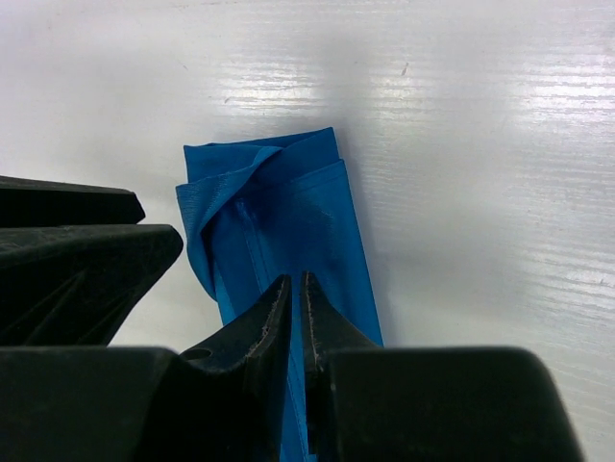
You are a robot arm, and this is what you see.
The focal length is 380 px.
the surface at <114, 72> distance from viewpoint: 8.3 inches.
farther from lens, the surface at <43, 223> or the surface at <354, 41>: The surface at <354, 41>.
the surface at <588, 241> distance to camera: 5.7 inches.
range to the surface at <49, 439>: 1.2 inches.
the surface at <588, 241> to the surface at <519, 44> straight line: 3.1 inches.
the surface at <519, 44> distance from lens: 5.4 inches.
